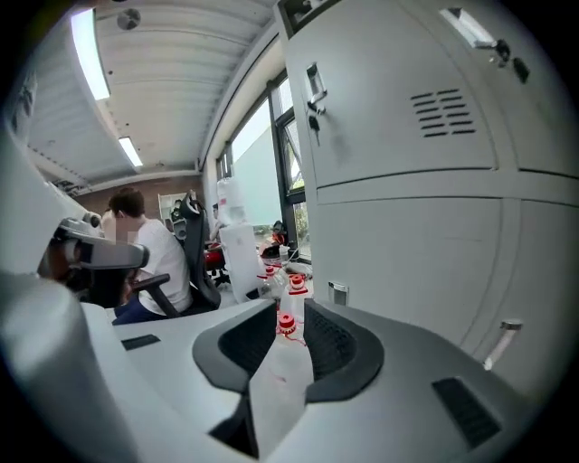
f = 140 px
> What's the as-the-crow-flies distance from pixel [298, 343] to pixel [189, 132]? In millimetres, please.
3738 mm
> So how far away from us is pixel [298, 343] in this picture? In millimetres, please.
434 mm
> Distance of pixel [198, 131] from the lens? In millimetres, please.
2189 mm
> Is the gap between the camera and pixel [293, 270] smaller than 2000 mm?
yep
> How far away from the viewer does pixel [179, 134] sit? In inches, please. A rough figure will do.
79 in
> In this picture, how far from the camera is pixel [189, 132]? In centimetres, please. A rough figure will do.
210 cm
